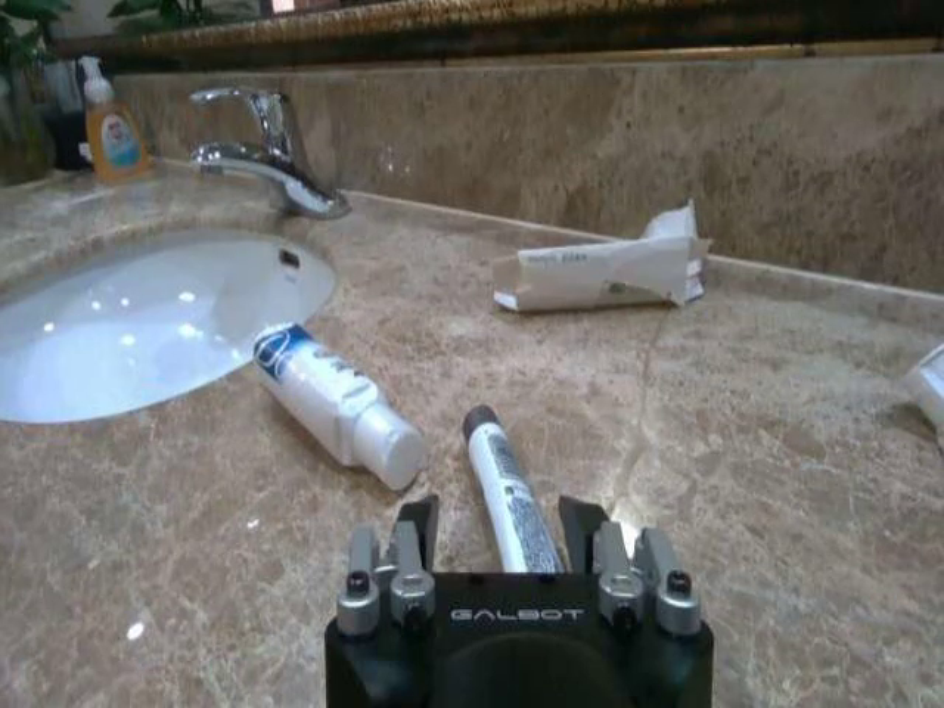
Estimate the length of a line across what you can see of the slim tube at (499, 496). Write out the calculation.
Real size ≈ 2.2 cm
Edge pixels: (484, 502), (528, 485)
Apparent size = sqrt((528 - 484)^2 + (502 - 485)^2) = 47 px
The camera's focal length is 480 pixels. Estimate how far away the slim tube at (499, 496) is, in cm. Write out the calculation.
Distance = focal length * real size / apparent size = 480 * 2.2 / 47 = 22.5 cm
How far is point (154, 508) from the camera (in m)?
0.266
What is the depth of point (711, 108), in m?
0.380
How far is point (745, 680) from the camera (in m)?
0.173
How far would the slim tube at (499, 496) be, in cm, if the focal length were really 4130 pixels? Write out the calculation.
Distance = focal length * real size / apparent size = 4130 * 2.2 / 47 = 193.3 cm
